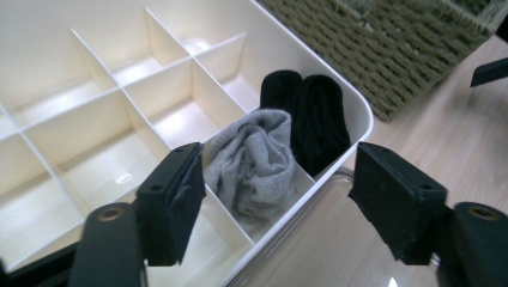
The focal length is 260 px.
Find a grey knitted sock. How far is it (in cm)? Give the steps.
Location: (247, 156)
Edges: (248, 115), (248, 215)
Apparent size = 215 - 115 = 100 px
Real size: about 6.1 cm
Depth = focal length * real size / apparent size = 260 * 6.1 / 100 = 15.9 cm
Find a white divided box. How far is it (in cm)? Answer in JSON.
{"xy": [82, 139], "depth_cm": 17.8}
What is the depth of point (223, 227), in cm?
17.0
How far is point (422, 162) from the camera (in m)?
0.270
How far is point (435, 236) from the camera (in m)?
0.069
